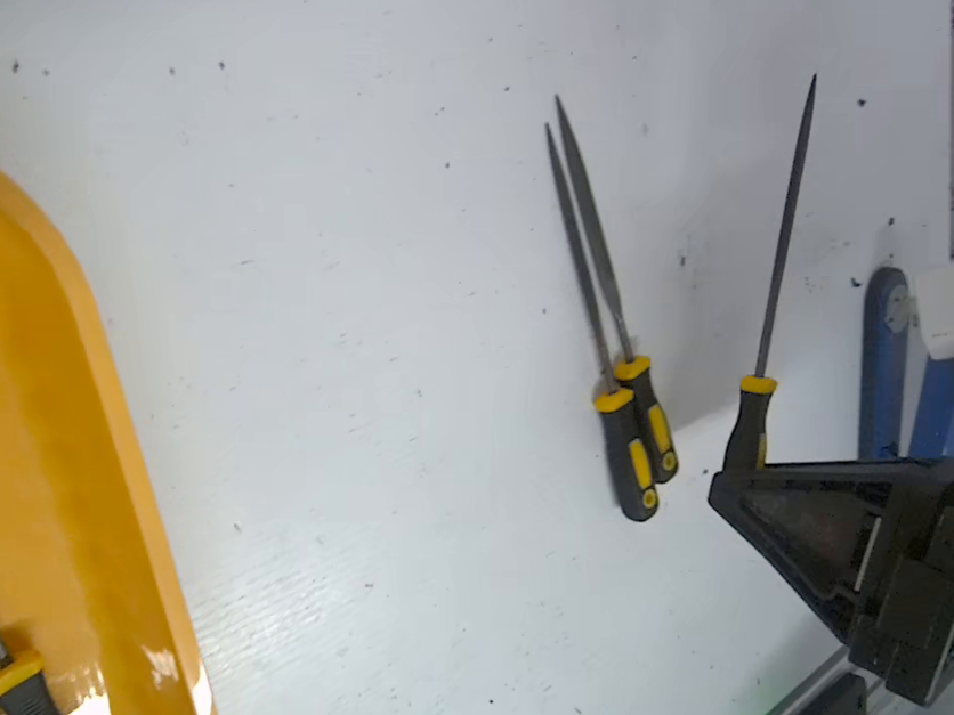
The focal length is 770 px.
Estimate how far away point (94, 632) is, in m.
0.246
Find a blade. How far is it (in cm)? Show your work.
Position in the image: (575, 162)
Opposite edges: (555, 99), (628, 360)
Span in the image = sqrt((628 - 555)^2 + (360 - 99)^2) = 271 px
True span: about 11.4 cm
Depth = focal length * true span / span in the image = 770 * 11.4 / 271 = 32.4 cm
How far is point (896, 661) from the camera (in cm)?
27.0
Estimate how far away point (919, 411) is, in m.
0.470
